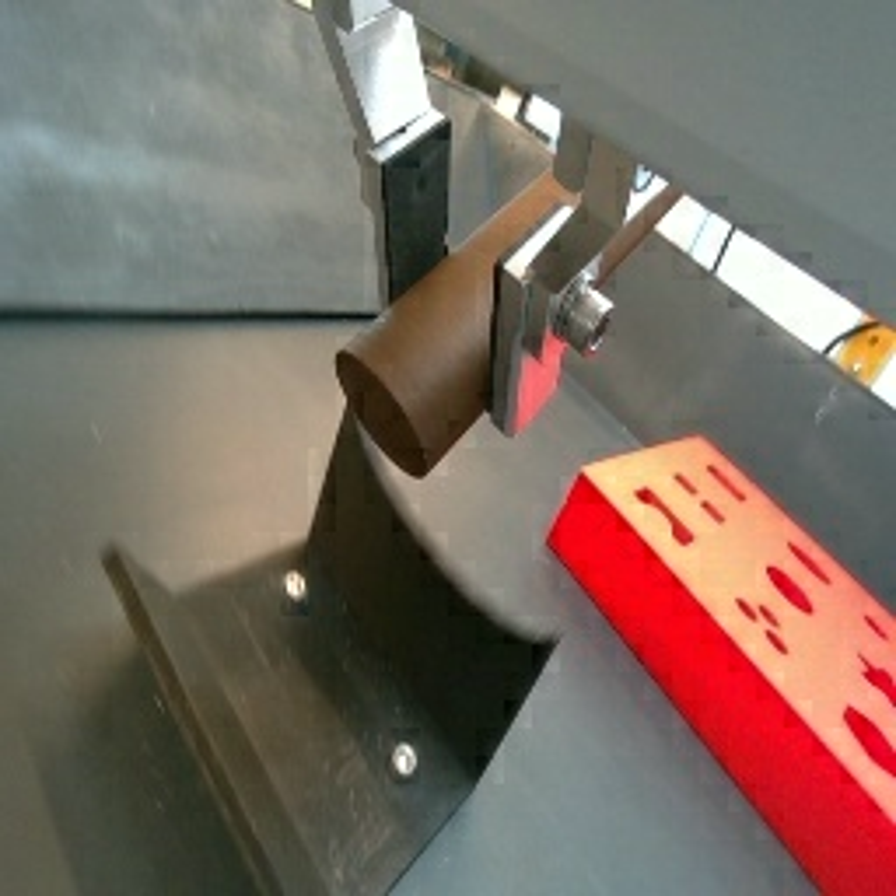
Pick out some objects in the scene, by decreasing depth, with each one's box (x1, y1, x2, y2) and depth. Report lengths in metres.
red box: [550, 438, 896, 896]; 0.308 m
black metal bracket: [105, 416, 553, 896]; 0.225 m

